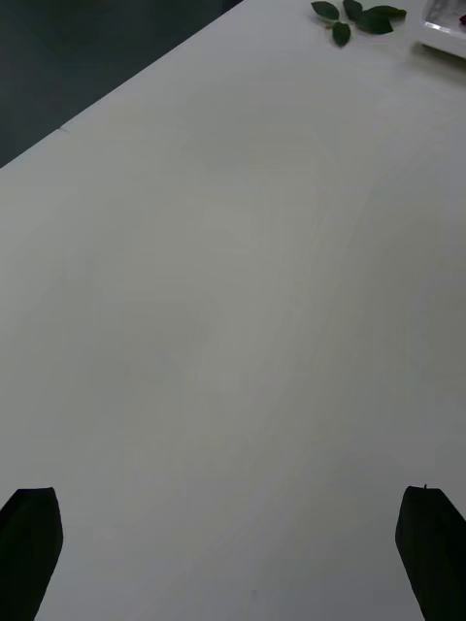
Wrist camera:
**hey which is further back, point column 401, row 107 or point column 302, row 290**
point column 401, row 107

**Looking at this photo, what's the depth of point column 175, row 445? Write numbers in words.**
twelve inches

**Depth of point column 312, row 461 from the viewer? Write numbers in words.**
twelve inches

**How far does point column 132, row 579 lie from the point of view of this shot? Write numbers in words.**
ten inches

